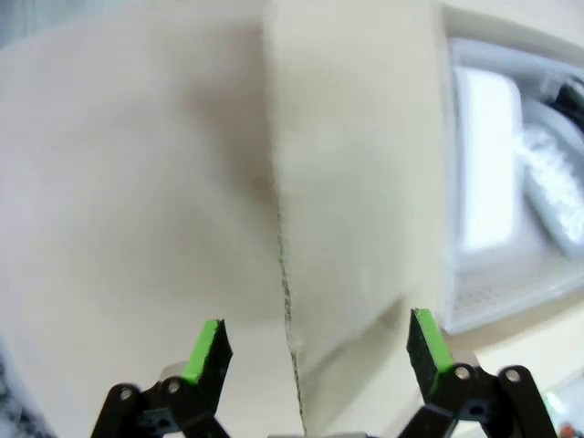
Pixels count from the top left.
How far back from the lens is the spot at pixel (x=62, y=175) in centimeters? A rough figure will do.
24 cm.
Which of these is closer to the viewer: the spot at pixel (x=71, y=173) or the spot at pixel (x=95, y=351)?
The spot at pixel (x=71, y=173).
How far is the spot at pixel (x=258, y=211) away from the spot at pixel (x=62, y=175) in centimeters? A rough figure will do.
18 cm.
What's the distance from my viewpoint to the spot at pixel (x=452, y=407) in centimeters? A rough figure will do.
8 cm.
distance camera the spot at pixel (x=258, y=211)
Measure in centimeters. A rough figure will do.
27 cm.
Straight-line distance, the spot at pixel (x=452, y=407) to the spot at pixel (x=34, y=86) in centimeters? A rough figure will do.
36 cm.
